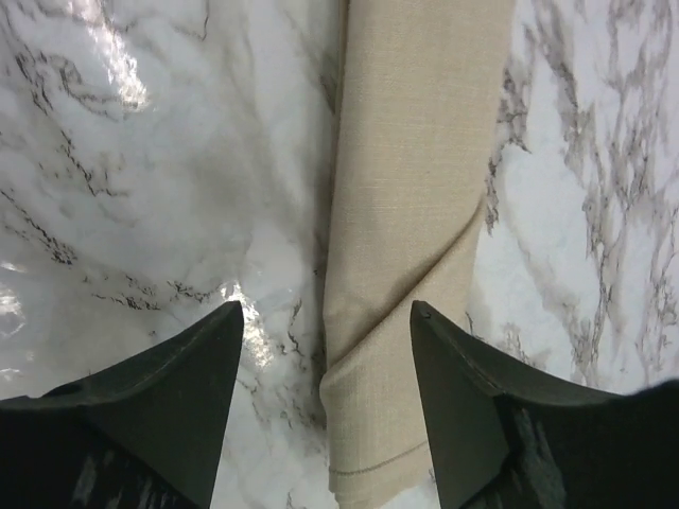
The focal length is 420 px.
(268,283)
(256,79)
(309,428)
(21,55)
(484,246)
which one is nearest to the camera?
(21,55)

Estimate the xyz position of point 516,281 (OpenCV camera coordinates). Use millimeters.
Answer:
(120, 17, 287)

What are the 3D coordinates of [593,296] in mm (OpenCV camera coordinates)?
(211, 33, 346)

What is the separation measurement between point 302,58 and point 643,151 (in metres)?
0.31

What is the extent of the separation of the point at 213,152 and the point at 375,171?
2.59 inches

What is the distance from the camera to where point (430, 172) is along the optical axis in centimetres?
18.2

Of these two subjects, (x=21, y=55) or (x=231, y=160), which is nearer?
(x=21, y=55)

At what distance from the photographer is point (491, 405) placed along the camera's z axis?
0.07 meters

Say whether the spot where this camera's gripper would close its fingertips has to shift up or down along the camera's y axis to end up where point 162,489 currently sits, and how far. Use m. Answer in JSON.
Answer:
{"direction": "down", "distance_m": 0.025}

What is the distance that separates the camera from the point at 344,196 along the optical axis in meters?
0.17

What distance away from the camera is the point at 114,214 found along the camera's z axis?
0.503ft

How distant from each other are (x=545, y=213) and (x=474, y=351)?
22.6 cm

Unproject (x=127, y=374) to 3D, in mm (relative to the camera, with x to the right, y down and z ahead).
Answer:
(-43, 24, 83)

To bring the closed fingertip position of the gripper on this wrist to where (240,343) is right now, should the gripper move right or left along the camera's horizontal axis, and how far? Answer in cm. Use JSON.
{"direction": "left", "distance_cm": 2.8}

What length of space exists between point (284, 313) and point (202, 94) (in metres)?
0.10

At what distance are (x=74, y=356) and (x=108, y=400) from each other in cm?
11.4

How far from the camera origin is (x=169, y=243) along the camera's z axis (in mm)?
166

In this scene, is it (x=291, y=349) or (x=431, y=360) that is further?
(x=291, y=349)

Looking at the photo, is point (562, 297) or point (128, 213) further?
point (562, 297)

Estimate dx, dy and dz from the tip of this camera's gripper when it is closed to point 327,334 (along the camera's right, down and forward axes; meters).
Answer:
(-0.001, 0.017, 0.047)

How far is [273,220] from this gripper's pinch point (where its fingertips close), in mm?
57

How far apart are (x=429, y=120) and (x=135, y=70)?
0.373 feet

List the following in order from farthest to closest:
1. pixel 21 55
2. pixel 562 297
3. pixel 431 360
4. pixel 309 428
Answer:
pixel 562 297
pixel 309 428
pixel 21 55
pixel 431 360

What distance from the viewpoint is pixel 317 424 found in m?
0.23

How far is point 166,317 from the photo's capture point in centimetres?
17.2

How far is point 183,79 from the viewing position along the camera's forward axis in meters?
0.15

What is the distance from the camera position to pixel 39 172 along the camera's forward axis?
0.456 ft
